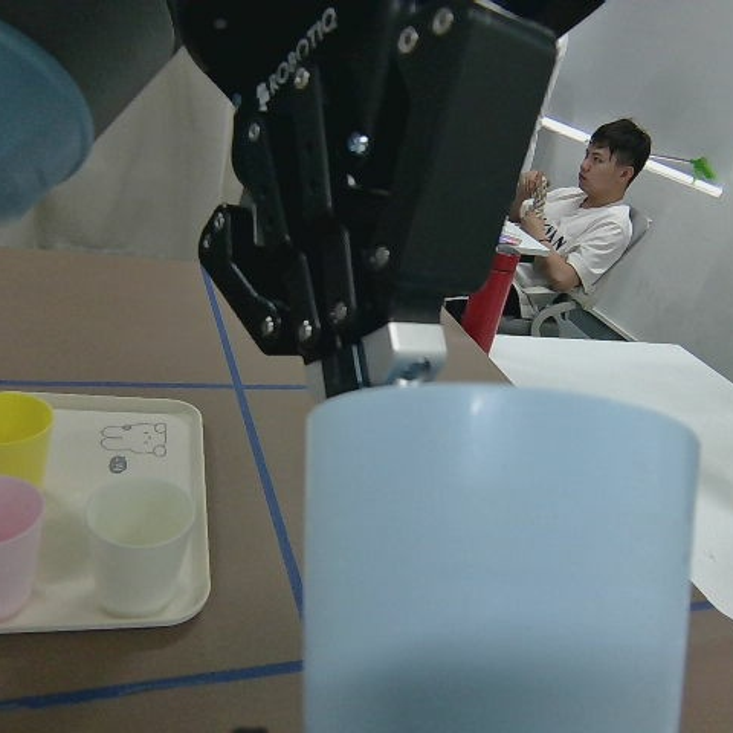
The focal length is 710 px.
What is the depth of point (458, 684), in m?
0.113
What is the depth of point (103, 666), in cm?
49.1
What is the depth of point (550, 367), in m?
1.360
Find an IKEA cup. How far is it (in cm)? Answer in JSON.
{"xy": [501, 530], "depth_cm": 11.2}
